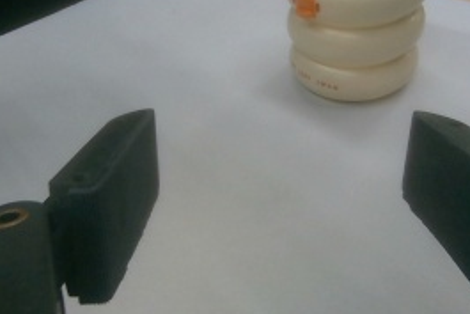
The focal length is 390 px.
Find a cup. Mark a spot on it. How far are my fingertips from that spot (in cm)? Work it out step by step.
Where the fingertips would meet: pixel (276, 130), depth ≈ 11.2 cm
Cup: pixel (357, 16), depth ≈ 24.9 cm
Forward = object depth - fingertip depth = 24.9 - 11.2 = 13.7 cm
Right of the fingertips ≈ 6.3 cm
Down from the fingertips ≈ -6.6 cm
Total distance = √(forward² + right² + down²) = √(13.7² + 6.3² + (-6.6)²) = 16.5 cm
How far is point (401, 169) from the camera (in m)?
0.248
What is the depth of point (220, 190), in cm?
25.3
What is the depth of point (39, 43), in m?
0.450
